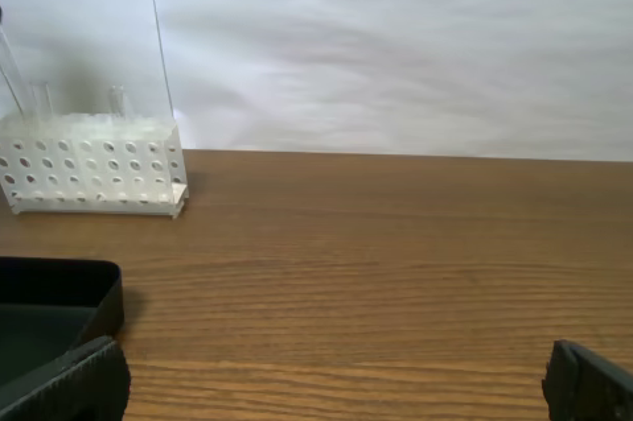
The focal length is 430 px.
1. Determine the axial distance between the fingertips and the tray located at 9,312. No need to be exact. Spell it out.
nineteen centimetres
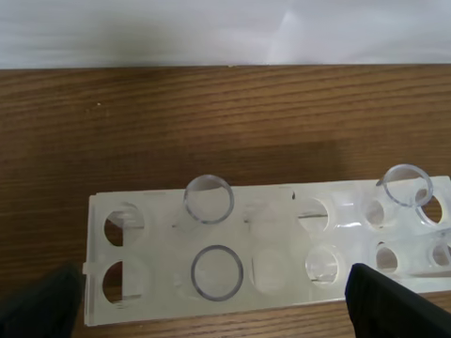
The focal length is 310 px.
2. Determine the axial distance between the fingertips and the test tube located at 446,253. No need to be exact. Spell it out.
five centimetres
